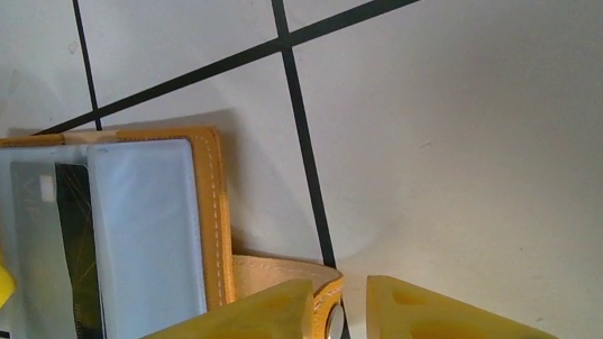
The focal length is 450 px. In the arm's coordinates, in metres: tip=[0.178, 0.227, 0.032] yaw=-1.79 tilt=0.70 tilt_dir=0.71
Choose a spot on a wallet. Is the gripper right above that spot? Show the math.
Wallet: at (116, 222)
Going straight down, the gripper lands at: (389, 267)
Gap right in the picture ≈ -0.102 m
Gap up in the picture ≈ 0.001 m
Picture right, in the arm's axes = (cos(yaw), sin(yaw)) = (cos(-1.79), sin(-1.79)) = (-0.217, -0.976)
Picture up, in the arm's axes = (-sin(yaw), cos(yaw)) = (0.976, -0.217)
Move = gap right · picture right + gap up · picture up = -0.102 · (-0.217, -0.976) + 0.001 · (0.976, -0.217) = (0.023, 0.099) m
New position = tip + move = (0.178, 0.227) + (0.023, 0.099) = (0.201, 0.326) m
Distance to move = √(0.023² + 0.099²) = 0.102 m
Lined up (within 0.02 m)? 0.102 ≥ 0.02, so no
